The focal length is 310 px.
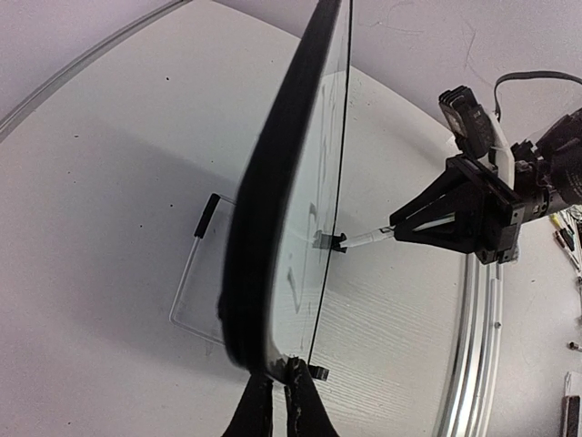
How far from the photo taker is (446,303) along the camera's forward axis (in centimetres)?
39.9

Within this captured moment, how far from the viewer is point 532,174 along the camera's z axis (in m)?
0.219

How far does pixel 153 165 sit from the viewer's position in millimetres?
355

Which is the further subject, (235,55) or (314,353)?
(235,55)

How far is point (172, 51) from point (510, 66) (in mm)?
675

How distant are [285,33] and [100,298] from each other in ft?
1.995

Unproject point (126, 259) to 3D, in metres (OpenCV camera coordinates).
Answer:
(-0.164, 0.049, 0.295)

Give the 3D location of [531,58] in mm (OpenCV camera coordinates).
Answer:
(519, -322, 446)

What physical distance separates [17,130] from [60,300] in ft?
0.834

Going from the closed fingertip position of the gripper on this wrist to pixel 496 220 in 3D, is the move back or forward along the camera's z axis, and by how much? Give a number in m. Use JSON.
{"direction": "forward", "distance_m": 0.117}

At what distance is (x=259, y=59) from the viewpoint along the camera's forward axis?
0.517 m

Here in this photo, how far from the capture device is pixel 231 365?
0.281 m

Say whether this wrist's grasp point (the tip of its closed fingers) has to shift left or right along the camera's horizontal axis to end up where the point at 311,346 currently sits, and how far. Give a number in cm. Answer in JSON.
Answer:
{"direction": "right", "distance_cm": 3.0}

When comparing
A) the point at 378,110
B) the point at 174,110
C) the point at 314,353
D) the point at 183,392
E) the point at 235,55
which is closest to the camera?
the point at 183,392

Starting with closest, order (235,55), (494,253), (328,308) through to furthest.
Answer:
(494,253), (328,308), (235,55)

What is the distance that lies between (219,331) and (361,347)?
16.4 cm

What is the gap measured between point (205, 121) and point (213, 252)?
0.628ft

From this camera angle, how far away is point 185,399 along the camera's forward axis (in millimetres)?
251

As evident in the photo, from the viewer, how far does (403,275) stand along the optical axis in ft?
1.304

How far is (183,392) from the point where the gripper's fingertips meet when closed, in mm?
223

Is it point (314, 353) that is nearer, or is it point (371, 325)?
point (314, 353)

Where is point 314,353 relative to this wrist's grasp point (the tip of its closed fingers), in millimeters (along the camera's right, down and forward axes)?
(33, 101, 218)

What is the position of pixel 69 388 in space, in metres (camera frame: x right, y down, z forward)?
(-0.206, 0.169, 0.216)

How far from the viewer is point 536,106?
51.8cm

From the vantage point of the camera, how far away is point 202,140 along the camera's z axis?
39.5 cm

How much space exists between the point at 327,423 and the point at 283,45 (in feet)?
2.091

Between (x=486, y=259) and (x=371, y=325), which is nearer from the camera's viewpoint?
(x=486, y=259)
